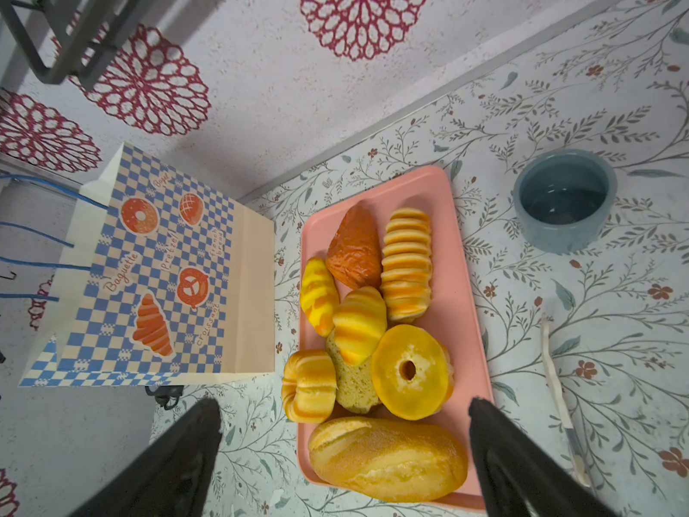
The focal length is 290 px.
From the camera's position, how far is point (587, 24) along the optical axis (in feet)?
1.167

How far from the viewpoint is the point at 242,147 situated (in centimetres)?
59.7

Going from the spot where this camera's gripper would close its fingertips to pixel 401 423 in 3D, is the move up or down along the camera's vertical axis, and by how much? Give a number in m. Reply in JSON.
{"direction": "down", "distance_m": 0.123}

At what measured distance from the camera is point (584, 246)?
0.964 feet

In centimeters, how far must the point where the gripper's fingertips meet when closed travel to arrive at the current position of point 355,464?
27.3

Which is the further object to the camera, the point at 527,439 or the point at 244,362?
the point at 244,362

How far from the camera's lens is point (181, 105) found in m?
0.506

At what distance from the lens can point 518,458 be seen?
7.1 centimetres

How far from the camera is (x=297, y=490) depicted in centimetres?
41.1

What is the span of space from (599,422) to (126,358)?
1.588ft

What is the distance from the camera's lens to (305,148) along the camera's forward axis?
1.978 ft

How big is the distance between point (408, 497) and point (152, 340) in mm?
332

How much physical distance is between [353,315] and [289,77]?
0.377m

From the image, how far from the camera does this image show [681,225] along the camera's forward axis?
26.2 centimetres

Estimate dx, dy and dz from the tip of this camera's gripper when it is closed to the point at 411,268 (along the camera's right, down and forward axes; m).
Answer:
(0.084, -0.037, 0.265)

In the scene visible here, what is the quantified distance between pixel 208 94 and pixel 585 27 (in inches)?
21.78

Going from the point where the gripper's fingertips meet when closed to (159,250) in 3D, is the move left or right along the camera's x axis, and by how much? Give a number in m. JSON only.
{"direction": "left", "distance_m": 0.250}

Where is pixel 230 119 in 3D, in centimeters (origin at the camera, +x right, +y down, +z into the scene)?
(-21.4, -24.4, 53.6)

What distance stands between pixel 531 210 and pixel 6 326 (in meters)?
0.900

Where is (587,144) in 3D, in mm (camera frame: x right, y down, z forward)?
(274, -120, 321)

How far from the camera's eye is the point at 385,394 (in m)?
0.325

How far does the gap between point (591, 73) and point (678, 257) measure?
0.222 m

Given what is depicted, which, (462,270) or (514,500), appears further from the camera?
(462,270)

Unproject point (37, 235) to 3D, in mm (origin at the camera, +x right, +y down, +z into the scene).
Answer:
(-653, -47, 615)

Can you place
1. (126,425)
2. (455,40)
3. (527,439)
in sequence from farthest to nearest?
(126,425), (455,40), (527,439)

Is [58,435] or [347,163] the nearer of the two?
[347,163]

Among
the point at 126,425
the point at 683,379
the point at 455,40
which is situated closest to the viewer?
the point at 683,379
